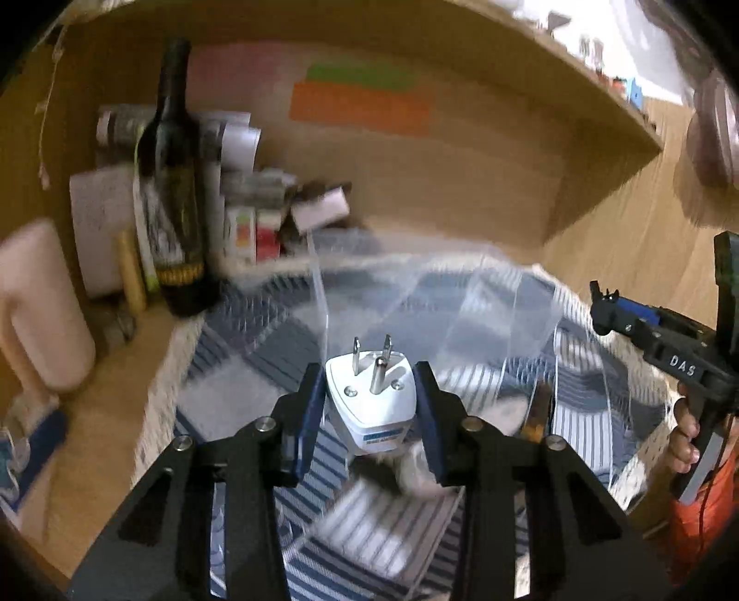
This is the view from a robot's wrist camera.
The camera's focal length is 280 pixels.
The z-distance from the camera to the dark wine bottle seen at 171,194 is 19.2 cm.
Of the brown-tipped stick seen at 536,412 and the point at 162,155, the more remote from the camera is the brown-tipped stick seen at 536,412.
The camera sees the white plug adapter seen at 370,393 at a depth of 10.9 cm.
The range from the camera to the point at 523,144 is 39.7 cm.
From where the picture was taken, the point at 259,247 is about 32.4 cm away.
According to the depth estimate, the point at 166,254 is 21.9 cm from the camera.
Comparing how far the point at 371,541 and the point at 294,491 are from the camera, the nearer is the point at 371,541.
